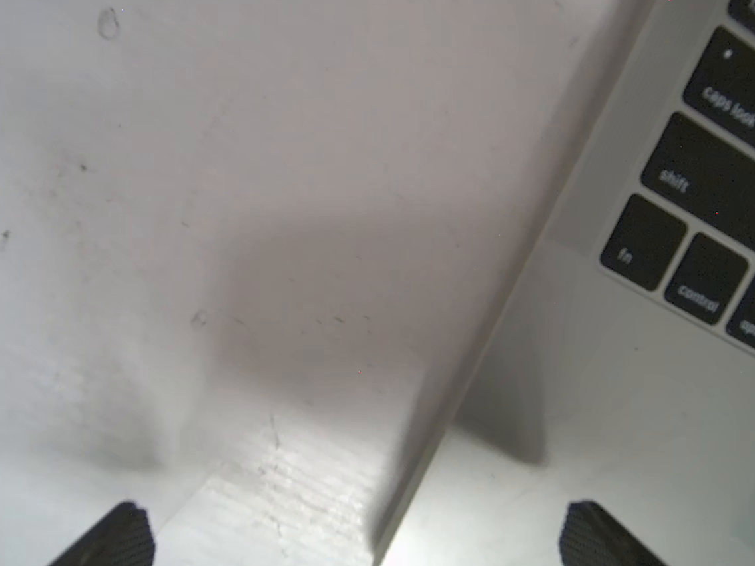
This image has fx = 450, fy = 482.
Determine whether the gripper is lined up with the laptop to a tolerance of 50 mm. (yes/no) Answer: No.
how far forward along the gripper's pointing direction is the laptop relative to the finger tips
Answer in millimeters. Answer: ~28 mm.
